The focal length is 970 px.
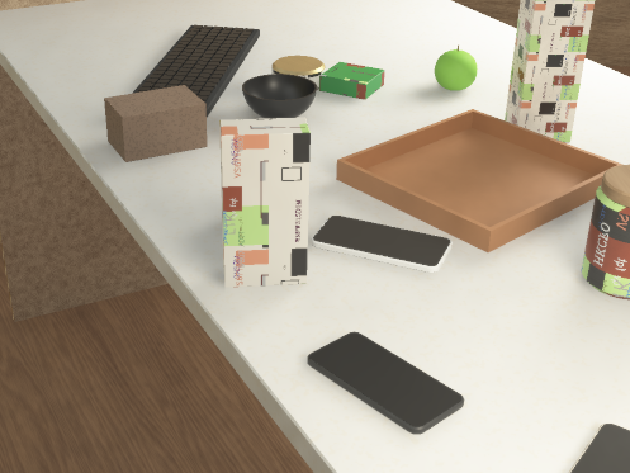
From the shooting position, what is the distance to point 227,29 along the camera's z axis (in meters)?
1.75

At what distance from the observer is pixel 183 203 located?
3.902 feet

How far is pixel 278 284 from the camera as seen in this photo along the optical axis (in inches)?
40.51

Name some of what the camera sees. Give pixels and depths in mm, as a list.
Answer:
- bowl [279,90]: 1474 mm
- box [156,123]: 1284 mm

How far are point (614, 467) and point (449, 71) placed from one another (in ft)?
2.79

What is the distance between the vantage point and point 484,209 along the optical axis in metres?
1.19

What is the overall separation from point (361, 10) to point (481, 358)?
1.15m

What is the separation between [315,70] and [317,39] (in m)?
0.26

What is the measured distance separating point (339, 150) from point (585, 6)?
0.37 metres

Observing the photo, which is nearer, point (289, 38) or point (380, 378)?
point (380, 378)

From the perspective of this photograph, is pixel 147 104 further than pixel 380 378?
Yes

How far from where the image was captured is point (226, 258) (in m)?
1.00

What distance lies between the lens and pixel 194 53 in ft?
5.34

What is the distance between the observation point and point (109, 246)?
223.7 centimetres

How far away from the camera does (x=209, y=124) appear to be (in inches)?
55.41

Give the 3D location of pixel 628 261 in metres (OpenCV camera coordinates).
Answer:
(0.318, 0.026, 0.997)

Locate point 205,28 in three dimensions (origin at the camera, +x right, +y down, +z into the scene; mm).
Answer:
(-197, -375, 1753)
